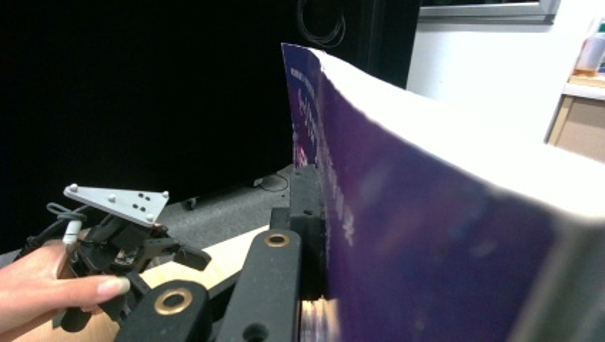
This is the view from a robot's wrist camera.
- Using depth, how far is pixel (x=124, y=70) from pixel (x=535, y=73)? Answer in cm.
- 153.2 centimeters.
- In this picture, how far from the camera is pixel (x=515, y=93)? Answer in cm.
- 124.9 centimeters.
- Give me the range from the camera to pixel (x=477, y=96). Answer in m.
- 1.374 meters.
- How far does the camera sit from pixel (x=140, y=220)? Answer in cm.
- 27.3 centimeters.
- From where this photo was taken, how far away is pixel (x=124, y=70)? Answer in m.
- 1.099 meters.
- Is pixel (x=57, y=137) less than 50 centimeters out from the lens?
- No.
